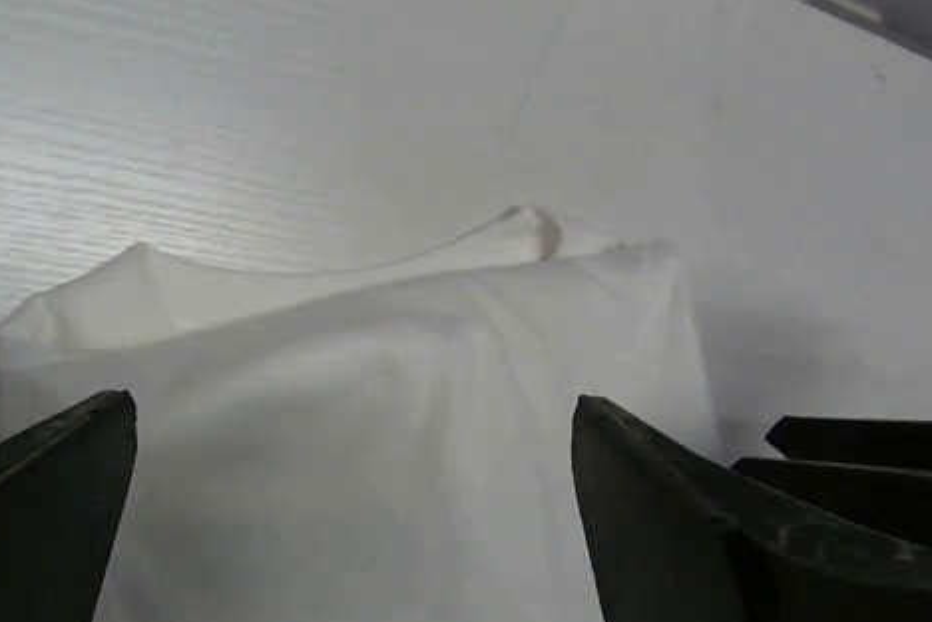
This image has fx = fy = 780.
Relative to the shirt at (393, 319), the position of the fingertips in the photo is lower.
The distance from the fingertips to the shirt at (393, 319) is 0.14 metres.
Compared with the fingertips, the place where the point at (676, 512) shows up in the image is lower.
